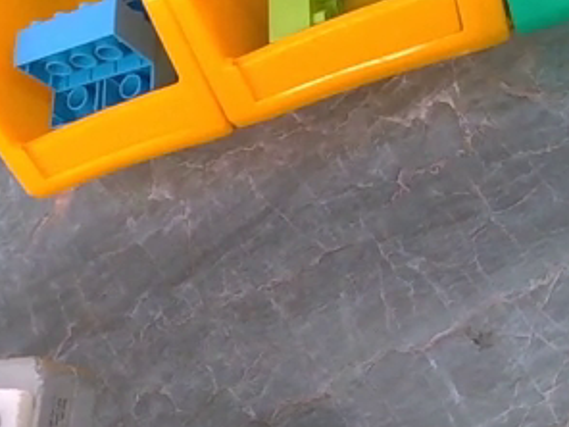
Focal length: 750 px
The range from the camera to the spot at (123, 22) is 352 millimeters.
The distance of the spot at (302, 295) from the spot at (162, 320) is about 75 millimeters.
The depth at the spot at (395, 25) is 299 millimeters.
As the crow flies, the spot at (177, 397) to the spot at (123, 22) is 175 millimeters.
The camera sees the spot at (302, 295) at a depth of 329 millimeters.
In the comparison between the spot at (162, 320) and the spot at (425, 262), the closer to the camera is the spot at (425, 262).
From the lens, the spot at (164, 114) is about 342 millimeters away.
